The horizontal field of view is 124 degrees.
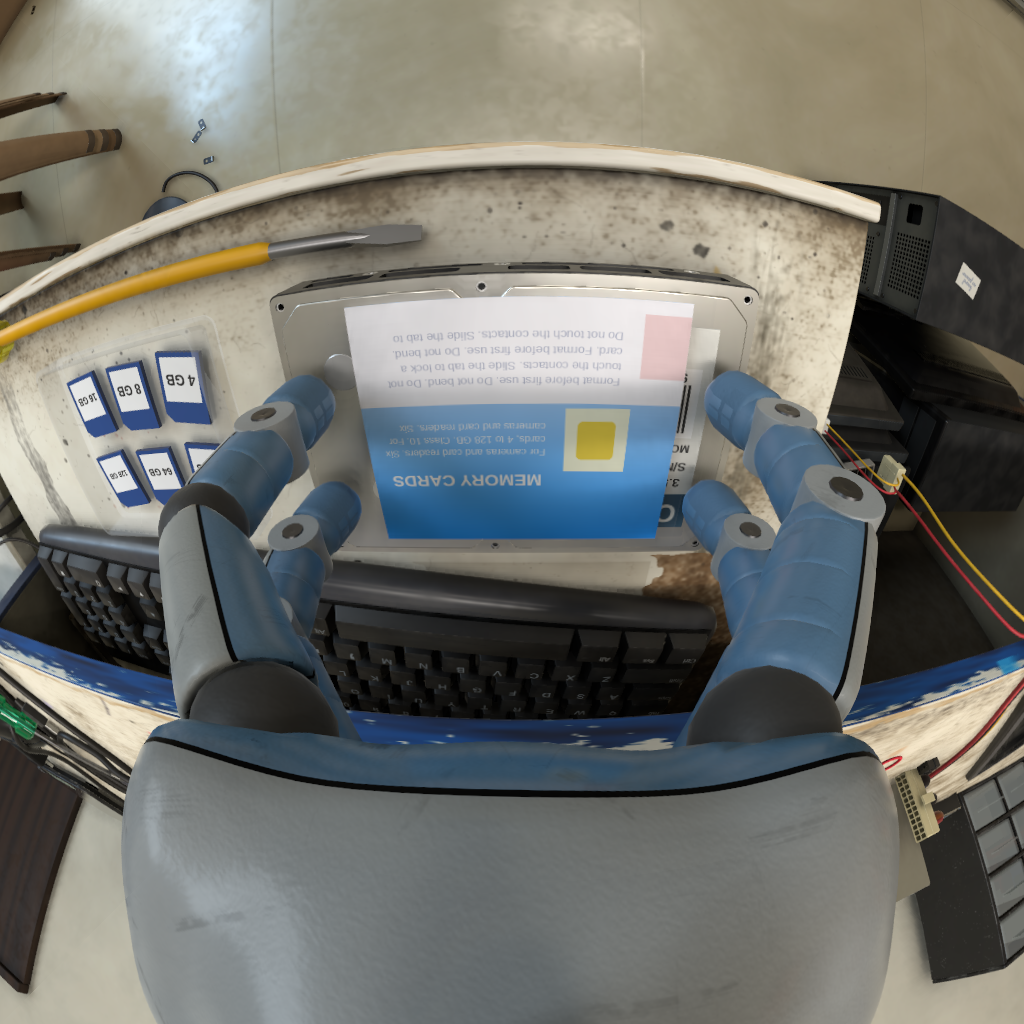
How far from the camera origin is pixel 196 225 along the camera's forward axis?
0.121m

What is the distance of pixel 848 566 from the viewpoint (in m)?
0.055

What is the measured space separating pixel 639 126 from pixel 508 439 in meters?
0.740

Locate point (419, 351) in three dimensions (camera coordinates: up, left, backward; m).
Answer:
(0.046, 0.026, -0.127)

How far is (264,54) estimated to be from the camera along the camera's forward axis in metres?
0.443

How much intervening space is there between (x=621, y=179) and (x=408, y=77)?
0.724 meters

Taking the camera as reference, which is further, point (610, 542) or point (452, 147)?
point (610, 542)

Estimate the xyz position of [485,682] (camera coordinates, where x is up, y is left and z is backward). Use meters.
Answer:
(-0.089, 0.014, -0.234)

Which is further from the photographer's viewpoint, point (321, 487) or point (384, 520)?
point (384, 520)

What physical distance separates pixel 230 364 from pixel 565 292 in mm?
130

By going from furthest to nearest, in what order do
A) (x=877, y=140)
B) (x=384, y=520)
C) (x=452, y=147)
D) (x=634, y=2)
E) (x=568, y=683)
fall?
(x=877, y=140), (x=634, y=2), (x=568, y=683), (x=384, y=520), (x=452, y=147)

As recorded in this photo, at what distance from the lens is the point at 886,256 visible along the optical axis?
41.9 centimetres

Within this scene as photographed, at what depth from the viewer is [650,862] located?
0.025 m

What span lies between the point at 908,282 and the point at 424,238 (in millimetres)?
652

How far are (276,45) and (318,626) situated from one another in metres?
0.915

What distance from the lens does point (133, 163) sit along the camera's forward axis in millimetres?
523

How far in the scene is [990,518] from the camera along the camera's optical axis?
722 mm

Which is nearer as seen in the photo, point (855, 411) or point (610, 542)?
point (610, 542)

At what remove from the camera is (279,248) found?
0.124 metres

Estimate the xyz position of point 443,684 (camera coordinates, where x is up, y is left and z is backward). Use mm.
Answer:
(-91, 36, -236)

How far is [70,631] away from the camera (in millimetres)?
254

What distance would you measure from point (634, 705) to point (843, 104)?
3.266 feet

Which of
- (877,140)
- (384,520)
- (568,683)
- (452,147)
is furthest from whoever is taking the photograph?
(877,140)
